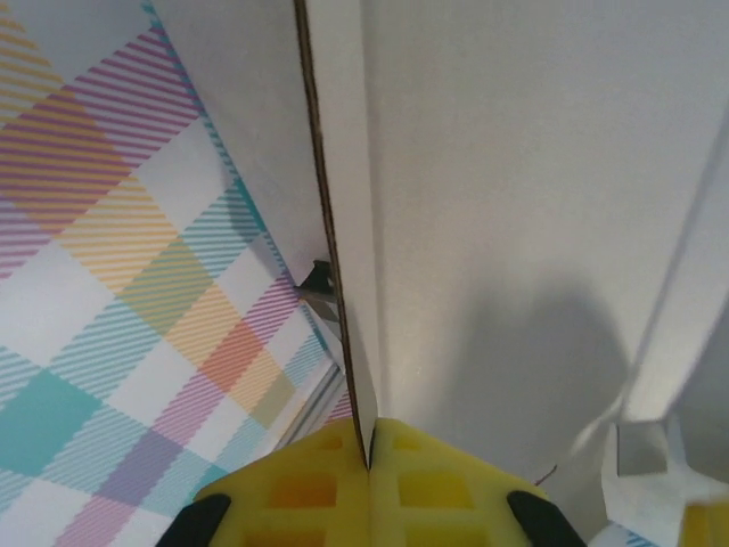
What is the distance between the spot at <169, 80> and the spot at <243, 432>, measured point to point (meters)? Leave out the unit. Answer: 0.540
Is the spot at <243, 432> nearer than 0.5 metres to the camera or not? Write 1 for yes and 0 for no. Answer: 0
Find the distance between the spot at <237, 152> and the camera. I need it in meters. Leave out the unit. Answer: 0.434
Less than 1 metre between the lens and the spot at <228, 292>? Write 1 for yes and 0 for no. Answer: 1
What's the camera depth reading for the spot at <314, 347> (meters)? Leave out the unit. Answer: 0.816
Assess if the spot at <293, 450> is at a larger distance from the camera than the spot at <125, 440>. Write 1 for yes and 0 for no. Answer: 0
